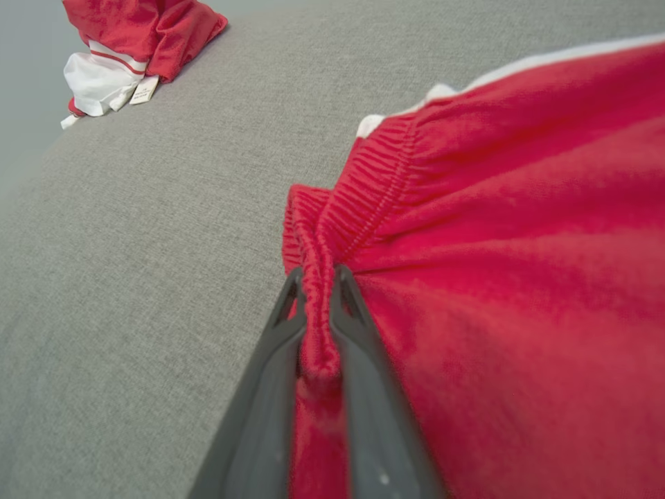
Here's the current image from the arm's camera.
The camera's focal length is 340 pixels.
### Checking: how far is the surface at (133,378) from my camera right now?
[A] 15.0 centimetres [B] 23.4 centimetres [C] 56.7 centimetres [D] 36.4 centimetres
A

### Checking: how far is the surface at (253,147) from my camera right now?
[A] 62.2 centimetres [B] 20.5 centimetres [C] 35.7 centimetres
B

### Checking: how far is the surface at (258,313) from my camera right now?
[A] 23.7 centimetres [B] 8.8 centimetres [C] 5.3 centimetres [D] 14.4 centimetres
D

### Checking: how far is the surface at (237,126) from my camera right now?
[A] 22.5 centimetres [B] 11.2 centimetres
A

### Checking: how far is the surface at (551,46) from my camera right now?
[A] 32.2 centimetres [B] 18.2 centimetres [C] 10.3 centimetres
B

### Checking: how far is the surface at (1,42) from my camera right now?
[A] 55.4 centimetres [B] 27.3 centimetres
A

